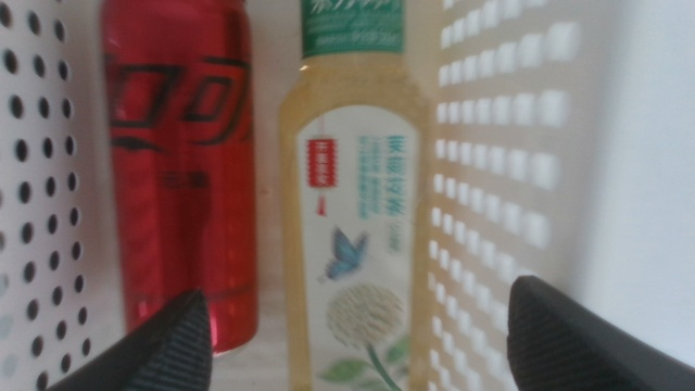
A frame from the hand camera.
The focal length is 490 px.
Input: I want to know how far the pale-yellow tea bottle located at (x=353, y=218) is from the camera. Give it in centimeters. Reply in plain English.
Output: In camera coordinates, the pale-yellow tea bottle located at (x=353, y=218) has a depth of 19 centimeters.
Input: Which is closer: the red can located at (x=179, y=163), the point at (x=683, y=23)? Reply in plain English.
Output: Between the red can located at (x=179, y=163) and the point at (x=683, y=23), the one that comes first in depth is the red can located at (x=179, y=163).
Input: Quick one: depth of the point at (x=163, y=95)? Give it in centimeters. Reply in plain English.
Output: The point at (x=163, y=95) has a depth from the camera of 17 centimeters.
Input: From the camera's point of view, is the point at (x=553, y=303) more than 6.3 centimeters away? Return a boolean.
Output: true
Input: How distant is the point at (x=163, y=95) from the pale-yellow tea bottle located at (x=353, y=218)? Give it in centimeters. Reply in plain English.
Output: As the crow flies, the pale-yellow tea bottle located at (x=353, y=218) to the point at (x=163, y=95) is 8 centimeters.
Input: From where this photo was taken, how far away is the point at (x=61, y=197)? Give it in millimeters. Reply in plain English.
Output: In camera coordinates, the point at (x=61, y=197) has a depth of 216 millimeters.
